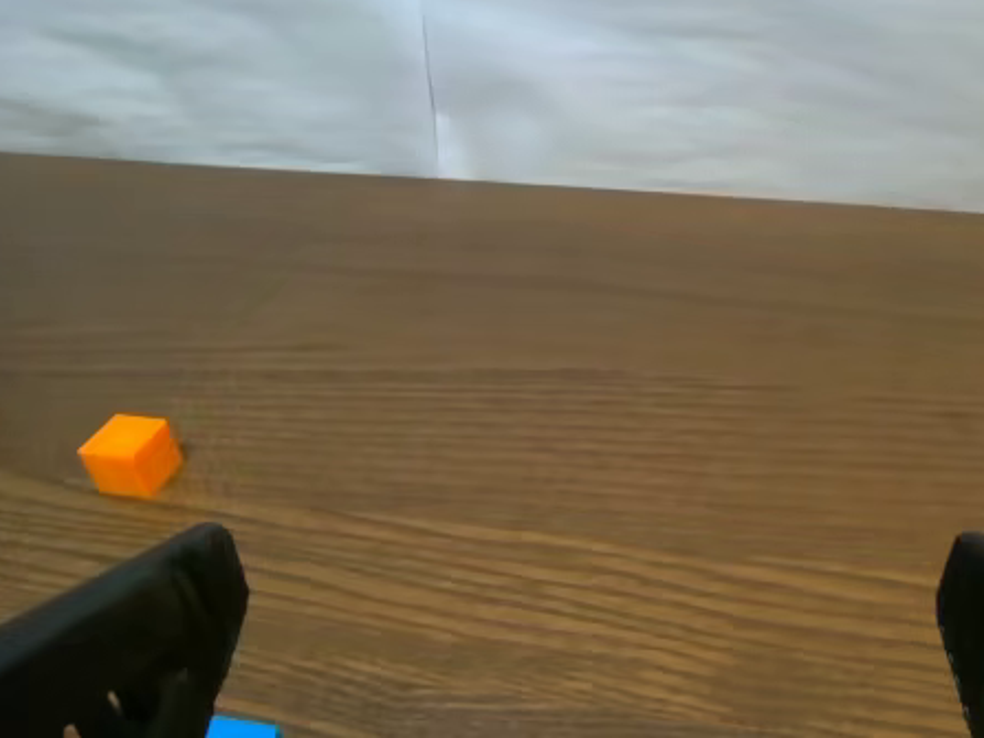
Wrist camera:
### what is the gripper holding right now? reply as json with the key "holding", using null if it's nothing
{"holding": null}

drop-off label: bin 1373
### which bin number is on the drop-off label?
the drop-off label says bin 1373.

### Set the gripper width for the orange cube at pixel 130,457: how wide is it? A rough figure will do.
Roughly 4 cm

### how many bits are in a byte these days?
eight bits

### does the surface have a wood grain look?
yes, it has a brown wood grain pattern.

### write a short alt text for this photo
a gripper's view of a brown wood-grain surface with a small bright block on the left and a pale sheet behind.

